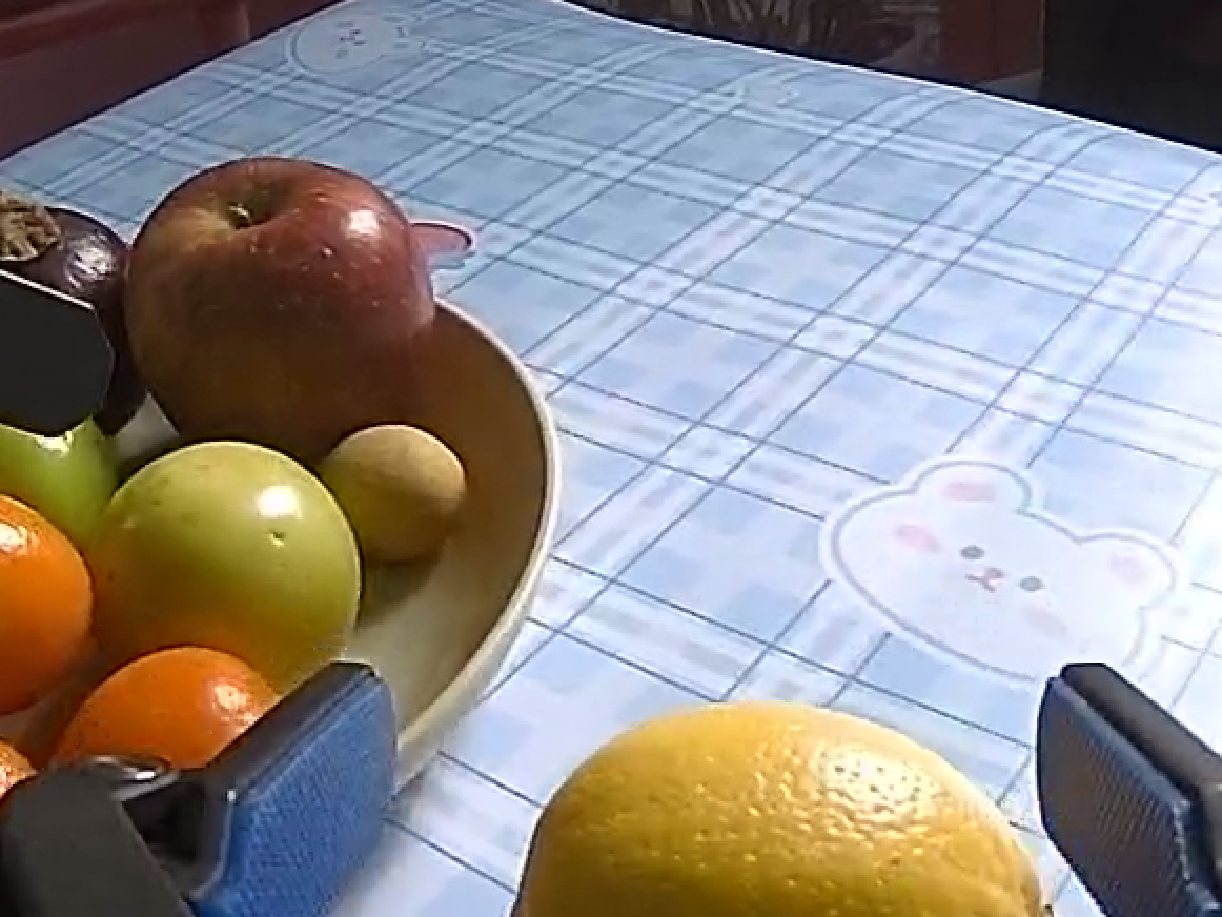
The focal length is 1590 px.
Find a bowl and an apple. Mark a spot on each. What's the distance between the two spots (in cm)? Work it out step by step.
Bowl: at (501, 440), depth ≈ 28.8 cm
Apple: at (278, 308), depth ≈ 28.0 cm
Offset in the image plane ≈ 4.7 cm
Depth offset = 28.8 − 28.0 = 0.8 cm
Total distance = √(offset in the image plane² + depth offset²) = √(4.7² + 0.8²) = 4.8 cm
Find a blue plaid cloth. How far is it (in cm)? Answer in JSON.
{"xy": [932, 392], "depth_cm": 33.6}
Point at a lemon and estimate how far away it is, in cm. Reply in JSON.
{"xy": [770, 905], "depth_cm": 16.6}
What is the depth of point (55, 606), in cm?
22.5
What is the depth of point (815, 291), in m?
0.375
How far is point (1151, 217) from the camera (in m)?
0.398
